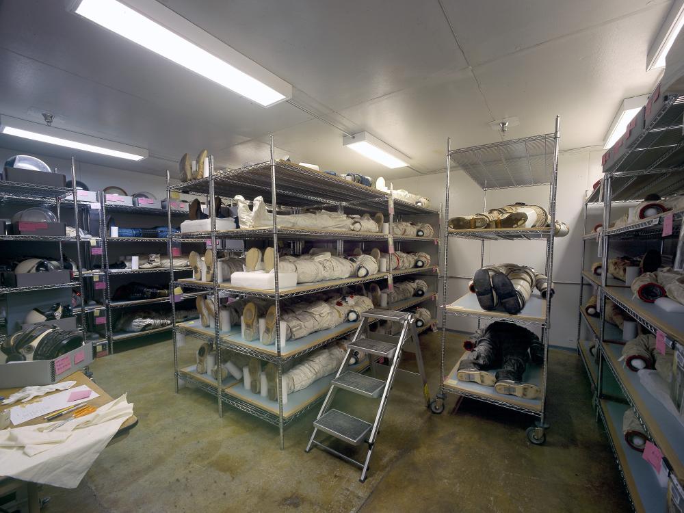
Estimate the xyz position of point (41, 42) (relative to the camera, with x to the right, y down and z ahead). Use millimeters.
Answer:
(-1936, -1381, 1863)

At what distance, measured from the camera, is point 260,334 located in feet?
8.02

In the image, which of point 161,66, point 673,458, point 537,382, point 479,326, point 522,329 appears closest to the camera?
point 673,458

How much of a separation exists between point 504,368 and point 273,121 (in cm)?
328

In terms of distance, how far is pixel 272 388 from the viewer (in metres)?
2.48

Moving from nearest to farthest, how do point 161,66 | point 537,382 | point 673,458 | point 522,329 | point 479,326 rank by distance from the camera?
point 673,458, point 161,66, point 537,382, point 522,329, point 479,326

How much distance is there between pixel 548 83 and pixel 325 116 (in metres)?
1.92

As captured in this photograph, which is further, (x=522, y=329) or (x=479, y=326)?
(x=479, y=326)

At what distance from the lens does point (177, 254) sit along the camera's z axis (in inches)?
158

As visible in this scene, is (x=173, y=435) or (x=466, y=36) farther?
(x=173, y=435)

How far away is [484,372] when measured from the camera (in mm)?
2521

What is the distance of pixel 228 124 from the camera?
10.3 feet

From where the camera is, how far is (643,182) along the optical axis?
9.65 feet

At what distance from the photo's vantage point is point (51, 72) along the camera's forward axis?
2197 mm

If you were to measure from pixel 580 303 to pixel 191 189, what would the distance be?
5.08 meters

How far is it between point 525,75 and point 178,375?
4.23m

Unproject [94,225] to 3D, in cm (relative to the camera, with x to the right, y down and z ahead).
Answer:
(-409, -51, 477)

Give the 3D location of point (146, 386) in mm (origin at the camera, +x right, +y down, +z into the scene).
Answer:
(-2195, 1457, 3252)

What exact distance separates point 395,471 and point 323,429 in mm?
568

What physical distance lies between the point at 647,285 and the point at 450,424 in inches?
70.0

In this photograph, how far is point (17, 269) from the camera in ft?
10.7

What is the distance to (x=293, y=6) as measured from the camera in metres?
1.59

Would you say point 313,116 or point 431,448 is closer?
point 431,448
